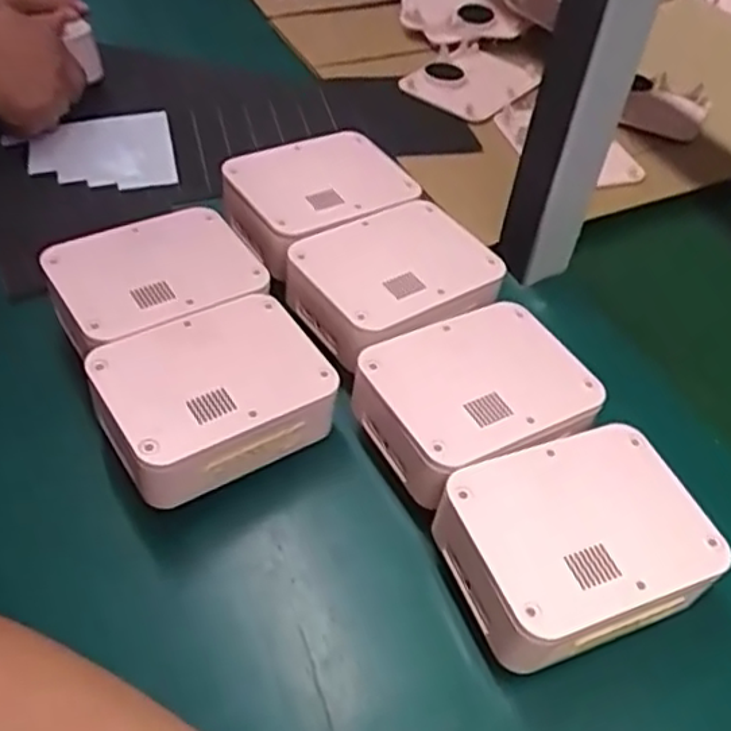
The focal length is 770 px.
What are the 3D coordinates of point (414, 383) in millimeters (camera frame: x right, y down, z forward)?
(28, 11, 445)

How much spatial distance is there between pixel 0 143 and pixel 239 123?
0.923ft

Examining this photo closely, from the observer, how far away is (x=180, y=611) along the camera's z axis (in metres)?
0.433

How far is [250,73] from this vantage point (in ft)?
2.551

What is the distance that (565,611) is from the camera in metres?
0.360

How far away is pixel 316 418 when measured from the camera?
0.466m

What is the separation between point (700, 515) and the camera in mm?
404

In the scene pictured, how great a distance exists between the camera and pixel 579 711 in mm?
385

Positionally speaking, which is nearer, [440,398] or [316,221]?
[440,398]

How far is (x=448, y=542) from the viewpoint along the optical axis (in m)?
0.411

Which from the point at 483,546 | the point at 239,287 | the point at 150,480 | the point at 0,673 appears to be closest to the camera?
the point at 0,673

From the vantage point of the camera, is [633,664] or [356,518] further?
[356,518]

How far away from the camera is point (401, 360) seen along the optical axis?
46.0cm

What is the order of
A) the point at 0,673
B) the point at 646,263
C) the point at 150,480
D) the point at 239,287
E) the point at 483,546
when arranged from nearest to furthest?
the point at 0,673, the point at 483,546, the point at 150,480, the point at 239,287, the point at 646,263

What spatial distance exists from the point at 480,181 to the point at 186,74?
1.144 feet

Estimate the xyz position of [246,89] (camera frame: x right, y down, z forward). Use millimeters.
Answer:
(-125, -289, 808)

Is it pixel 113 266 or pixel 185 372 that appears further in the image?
pixel 113 266

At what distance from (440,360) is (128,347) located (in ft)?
0.615

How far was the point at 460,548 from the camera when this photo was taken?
15.92 inches

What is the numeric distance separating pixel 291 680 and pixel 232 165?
0.354 metres

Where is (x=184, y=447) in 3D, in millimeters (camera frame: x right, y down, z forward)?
(-97, 44, 414)

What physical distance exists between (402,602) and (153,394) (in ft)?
0.593

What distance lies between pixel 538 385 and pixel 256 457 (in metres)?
0.172
